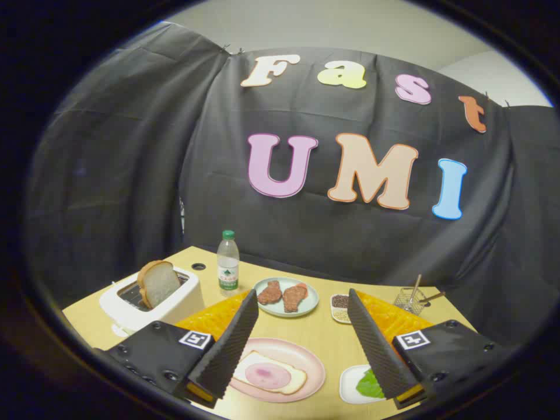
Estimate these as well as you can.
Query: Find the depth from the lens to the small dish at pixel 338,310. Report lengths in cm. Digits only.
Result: 44.7
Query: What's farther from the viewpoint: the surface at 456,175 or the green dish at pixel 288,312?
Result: surface at 456,175
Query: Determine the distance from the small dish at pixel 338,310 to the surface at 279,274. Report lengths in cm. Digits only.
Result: 30.4
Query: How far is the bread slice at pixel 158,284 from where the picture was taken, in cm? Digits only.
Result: 27.1
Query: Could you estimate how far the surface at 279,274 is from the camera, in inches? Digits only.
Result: 27.7
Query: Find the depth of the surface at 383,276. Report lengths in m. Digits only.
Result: 0.737
